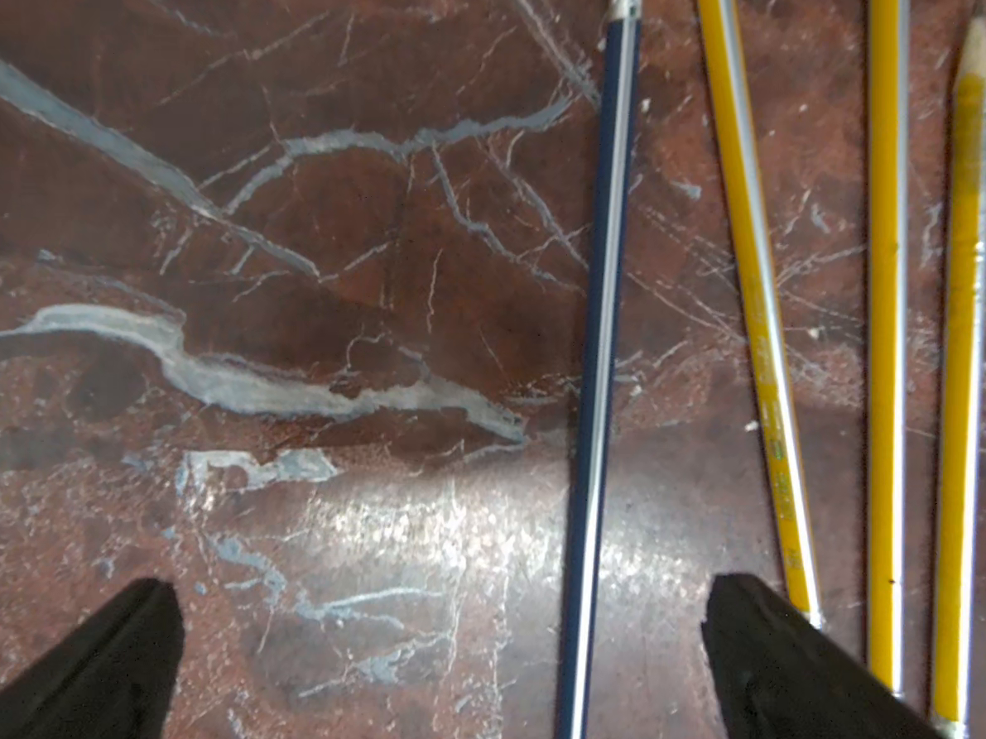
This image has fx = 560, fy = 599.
<question>Robot, how far are your fingertips from the navy pencil at pixel x=598, y=399 (cm)? Answer in a sentence.</question>
<answer>The gap is 5.7 centimeters.</answer>
